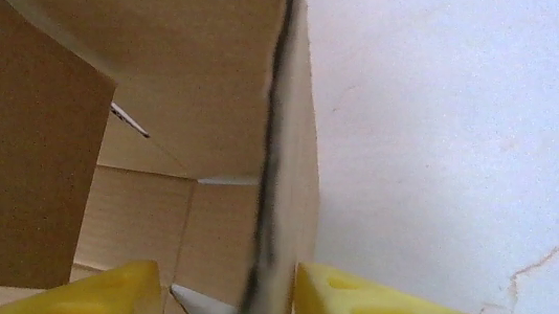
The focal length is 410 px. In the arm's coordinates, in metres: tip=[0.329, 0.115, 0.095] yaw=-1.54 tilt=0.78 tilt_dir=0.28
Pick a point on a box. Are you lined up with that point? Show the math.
Box: pixel (50, 3)
Where the gripper would land if it went straight down: (271, 270)
Gap right in the image ~ -0.024 m
Gap up in the image ~ 0.050 m
Image right, in the arm's axes = (cos(yaw), sin(yaw)) = (cos(-1.54), sin(-1.54)) = (0.031, -1.000)
Image up, in the arm's axes = (-sin(yaw), cos(yaw)) = (1.000, 0.031)
Move = gap right * image right + gap up * image up = -0.024 * (0.031, -1.000) + 0.050 * (1.000, 0.031) = (0.049, 0.026) m
Target = tip + move = (0.329, 0.115) + (0.049, 0.026) = (0.378, 0.141) m
Length of the move = sqrt(0.049**2 + 0.026**2) = 0.055 m
Lined up (within 0.02 m)? 0.055 >= 0.02, so no
